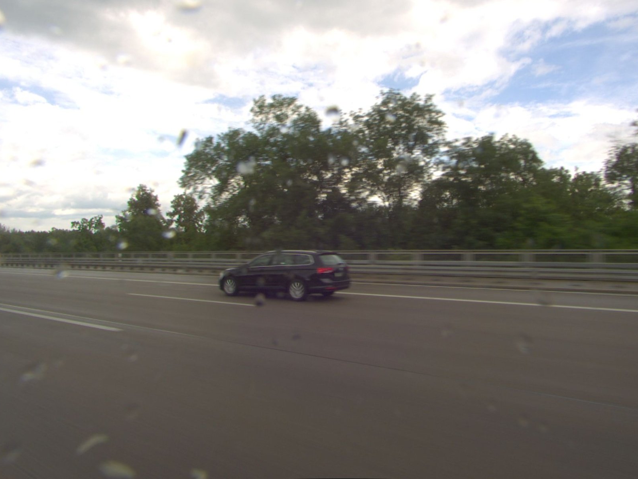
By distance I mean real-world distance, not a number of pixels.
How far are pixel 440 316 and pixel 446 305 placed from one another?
67.7 inches

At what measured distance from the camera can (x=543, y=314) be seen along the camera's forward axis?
852cm

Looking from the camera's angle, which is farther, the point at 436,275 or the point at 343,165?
the point at 343,165

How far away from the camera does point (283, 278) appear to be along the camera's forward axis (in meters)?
11.8

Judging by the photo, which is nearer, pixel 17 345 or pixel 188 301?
pixel 17 345

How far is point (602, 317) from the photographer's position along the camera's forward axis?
26.8ft

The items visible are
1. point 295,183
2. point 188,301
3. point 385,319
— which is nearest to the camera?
point 385,319

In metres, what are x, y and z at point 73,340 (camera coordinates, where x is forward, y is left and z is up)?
(6.63, 4.02, -1.59)

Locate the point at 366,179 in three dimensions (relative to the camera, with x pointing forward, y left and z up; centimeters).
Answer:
(3018, -372, 443)

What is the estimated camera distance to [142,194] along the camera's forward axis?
6634 cm

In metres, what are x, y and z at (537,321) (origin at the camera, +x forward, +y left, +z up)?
(7.79, -4.51, -1.62)

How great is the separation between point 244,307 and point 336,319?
304 cm

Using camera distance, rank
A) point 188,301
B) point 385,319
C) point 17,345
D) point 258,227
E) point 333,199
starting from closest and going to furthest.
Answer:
point 17,345 < point 385,319 < point 188,301 < point 333,199 < point 258,227

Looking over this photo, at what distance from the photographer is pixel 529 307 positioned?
9659 mm

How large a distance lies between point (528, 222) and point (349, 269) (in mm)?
20827

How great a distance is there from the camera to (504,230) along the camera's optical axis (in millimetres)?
28316

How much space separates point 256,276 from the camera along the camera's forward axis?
12362mm

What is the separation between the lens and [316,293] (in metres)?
11.2

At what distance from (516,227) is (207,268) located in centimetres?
2230

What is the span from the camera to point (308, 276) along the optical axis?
448 inches

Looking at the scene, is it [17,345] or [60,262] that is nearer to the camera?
[17,345]

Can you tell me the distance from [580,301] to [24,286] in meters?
20.0

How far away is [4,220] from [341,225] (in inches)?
1052
